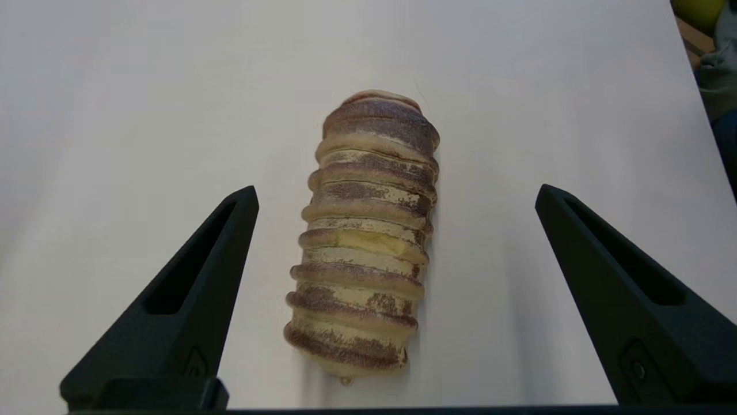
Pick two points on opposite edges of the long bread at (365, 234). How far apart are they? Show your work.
Real size ≈ 14.4 cm
Edge pixels: (339, 379), (391, 93)
Size in pixels = sqrt((391 - 339)^2 + (379 - 93)^2) = 291 px
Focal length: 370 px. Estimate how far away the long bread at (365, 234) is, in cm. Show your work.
Depth = focal length * real size / size in pixels = 370 * 14.4 / 291 = 18.3 cm
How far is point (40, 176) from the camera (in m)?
0.23
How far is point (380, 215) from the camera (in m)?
0.17
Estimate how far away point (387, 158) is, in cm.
18.0
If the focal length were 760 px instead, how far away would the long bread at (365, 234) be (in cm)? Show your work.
Depth = focal length * real size / size in pixels = 760 * 14.4 / 291 = 37.6 cm
